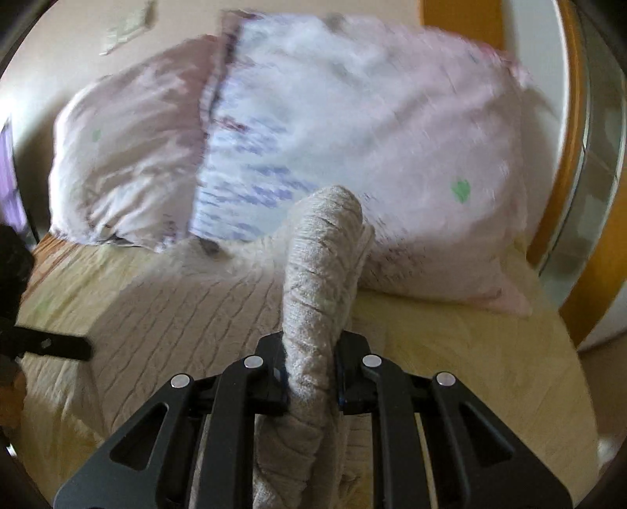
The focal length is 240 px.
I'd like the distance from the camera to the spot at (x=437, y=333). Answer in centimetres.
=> 22 centimetres
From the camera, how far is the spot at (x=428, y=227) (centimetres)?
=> 21 centimetres
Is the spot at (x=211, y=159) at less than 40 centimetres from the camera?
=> Yes
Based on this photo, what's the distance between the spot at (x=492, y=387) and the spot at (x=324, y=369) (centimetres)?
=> 21 centimetres
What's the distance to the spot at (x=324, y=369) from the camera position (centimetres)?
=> 8 centimetres
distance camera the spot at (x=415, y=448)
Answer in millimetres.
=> 41 millimetres
